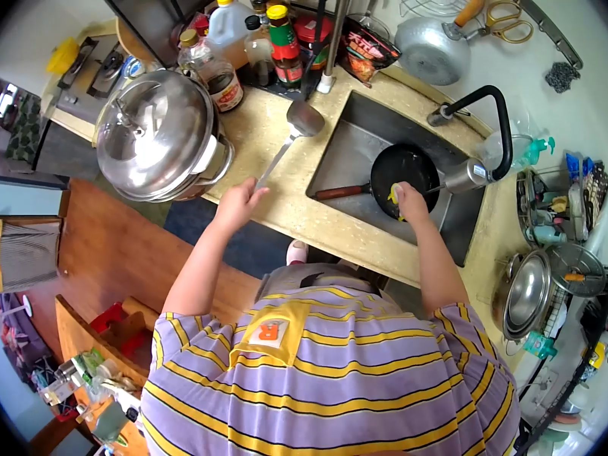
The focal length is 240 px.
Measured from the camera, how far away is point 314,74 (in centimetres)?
54.7

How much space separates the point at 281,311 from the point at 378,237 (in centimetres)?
39.8

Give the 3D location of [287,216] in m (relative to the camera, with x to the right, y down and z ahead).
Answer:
(-0.042, -0.031, 0.604)

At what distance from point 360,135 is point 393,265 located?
1.643 ft

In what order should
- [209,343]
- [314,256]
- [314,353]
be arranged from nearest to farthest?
[314,353]
[209,343]
[314,256]

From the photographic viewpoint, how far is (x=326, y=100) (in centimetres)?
59.5

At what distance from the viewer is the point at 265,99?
1.918 feet

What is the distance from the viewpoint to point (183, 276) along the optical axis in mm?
388

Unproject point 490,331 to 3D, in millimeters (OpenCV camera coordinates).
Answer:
(666, 385, 582)

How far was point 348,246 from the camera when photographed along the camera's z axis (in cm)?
61.0

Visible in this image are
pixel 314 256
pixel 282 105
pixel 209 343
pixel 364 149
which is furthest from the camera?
pixel 314 256

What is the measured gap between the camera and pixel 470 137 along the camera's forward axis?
60.5 centimetres

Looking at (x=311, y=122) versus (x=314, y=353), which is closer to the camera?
(x=314, y=353)

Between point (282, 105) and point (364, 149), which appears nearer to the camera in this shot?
point (282, 105)

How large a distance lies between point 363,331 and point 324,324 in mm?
53

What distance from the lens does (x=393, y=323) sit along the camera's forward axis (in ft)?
0.960

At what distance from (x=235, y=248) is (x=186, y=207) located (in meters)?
0.490

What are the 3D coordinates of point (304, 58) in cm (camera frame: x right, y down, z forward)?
(-0.3, -40.7, 46.0)

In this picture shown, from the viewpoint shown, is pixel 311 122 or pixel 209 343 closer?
pixel 209 343

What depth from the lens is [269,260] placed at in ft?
4.588

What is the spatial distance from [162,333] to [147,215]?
1.351m

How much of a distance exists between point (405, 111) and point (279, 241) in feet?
3.256

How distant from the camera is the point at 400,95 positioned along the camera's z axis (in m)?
0.593
